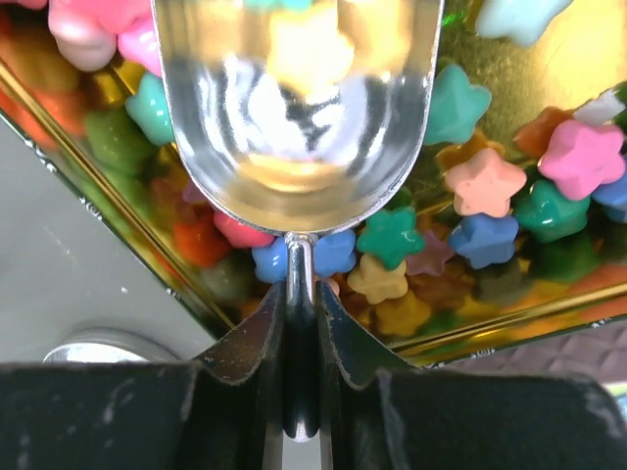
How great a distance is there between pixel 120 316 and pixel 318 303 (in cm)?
13.5

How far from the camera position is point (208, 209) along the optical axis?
131 millimetres

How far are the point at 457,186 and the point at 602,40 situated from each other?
0.179ft

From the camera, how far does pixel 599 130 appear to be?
4.40 inches

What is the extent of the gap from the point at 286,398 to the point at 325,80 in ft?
0.27

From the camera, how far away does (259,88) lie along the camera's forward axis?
0.319 feet

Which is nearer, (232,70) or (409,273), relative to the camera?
(232,70)

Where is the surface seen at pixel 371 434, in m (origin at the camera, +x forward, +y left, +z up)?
(0.044, -0.007, -0.023)

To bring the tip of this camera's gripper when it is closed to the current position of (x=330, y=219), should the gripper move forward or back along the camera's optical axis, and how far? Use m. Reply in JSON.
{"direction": "back", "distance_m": 0.039}

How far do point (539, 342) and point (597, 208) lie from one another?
0.05m

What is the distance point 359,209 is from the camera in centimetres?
10.9

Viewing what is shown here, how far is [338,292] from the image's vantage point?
0.476 ft

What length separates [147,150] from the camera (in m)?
0.12

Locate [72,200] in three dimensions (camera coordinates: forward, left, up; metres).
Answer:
(0.161, 0.102, 0.016)

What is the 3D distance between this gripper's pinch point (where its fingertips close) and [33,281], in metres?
0.14

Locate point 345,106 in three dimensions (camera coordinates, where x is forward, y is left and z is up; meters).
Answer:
(0.100, -0.008, 0.035)

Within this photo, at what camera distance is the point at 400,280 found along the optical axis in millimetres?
146

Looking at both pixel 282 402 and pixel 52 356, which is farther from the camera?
pixel 52 356

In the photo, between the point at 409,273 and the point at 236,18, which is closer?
the point at 236,18

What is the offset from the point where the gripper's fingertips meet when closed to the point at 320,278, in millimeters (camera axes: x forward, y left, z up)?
(-7, -6, 5)

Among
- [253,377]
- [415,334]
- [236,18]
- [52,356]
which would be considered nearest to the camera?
[253,377]

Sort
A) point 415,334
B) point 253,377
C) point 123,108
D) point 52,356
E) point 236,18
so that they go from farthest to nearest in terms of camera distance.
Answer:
point 52,356 > point 415,334 > point 123,108 > point 236,18 > point 253,377

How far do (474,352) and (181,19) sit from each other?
130 mm

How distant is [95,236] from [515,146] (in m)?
0.17

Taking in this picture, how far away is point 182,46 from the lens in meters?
0.09

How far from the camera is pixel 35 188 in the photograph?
0.16 m

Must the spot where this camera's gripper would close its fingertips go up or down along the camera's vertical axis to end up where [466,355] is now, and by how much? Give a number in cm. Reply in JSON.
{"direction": "down", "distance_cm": 2.0}
